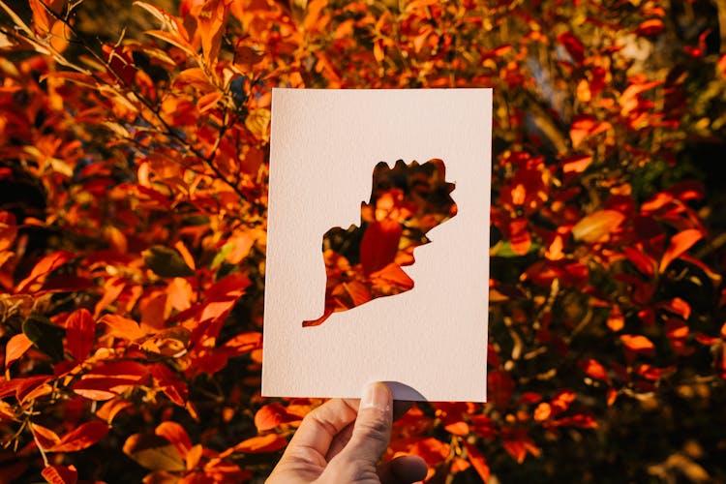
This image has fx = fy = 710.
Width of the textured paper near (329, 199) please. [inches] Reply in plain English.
It's about 5.9 inches across.

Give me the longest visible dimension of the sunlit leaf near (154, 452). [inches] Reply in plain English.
2.0 inches end to end.

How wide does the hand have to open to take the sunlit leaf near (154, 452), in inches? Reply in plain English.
1.1 inches, roughly.

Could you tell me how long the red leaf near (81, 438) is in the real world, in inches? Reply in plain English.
around 1.8 inches

